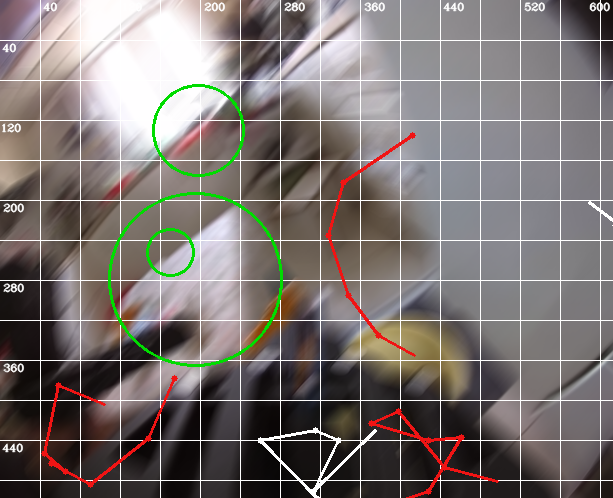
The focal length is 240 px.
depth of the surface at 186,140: 103 centimeters
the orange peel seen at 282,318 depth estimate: 13 centimeters
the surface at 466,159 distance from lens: 21 centimeters
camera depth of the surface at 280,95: 98 centimeters
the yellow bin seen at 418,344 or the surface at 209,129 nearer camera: The yellow bin seen at 418,344
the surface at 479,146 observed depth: 18 centimeters
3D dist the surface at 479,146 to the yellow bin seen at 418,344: 34 centimeters
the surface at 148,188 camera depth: 119 centimeters
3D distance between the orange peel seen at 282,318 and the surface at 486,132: 25 centimeters
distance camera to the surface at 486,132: 16 centimeters
